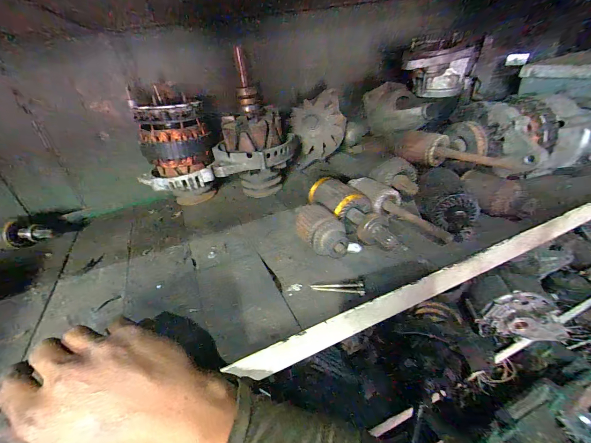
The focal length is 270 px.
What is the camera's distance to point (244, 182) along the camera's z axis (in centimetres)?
54.7

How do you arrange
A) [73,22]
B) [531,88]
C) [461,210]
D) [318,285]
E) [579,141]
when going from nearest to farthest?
[318,285]
[461,210]
[579,141]
[73,22]
[531,88]

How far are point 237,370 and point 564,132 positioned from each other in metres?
0.580

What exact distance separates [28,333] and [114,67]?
18.51 inches

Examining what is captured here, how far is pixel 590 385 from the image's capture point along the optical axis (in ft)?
2.392

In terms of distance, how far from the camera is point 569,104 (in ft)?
1.444

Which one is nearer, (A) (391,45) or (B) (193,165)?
(B) (193,165)

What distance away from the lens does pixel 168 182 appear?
19.38 inches

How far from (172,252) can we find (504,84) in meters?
0.745

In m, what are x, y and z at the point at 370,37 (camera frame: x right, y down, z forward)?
(0.159, -0.390, 0.579)

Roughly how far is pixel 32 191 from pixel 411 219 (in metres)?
0.719

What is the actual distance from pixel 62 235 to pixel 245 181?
0.335 m

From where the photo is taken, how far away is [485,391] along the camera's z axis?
2.391ft

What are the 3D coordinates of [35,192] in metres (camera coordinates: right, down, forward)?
(-0.530, -0.060, 0.556)

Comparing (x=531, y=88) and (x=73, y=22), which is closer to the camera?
(x=73, y=22)

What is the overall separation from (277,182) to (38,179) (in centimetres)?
48.5

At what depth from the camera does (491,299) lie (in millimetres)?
536

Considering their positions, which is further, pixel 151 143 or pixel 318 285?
pixel 151 143

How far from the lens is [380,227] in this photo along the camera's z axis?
1.123 ft

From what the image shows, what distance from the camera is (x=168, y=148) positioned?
1.511 ft

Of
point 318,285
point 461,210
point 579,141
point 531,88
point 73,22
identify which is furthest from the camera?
point 531,88

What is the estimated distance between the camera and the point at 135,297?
341 millimetres

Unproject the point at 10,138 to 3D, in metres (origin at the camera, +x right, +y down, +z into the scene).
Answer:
(-0.531, -0.154, 0.508)
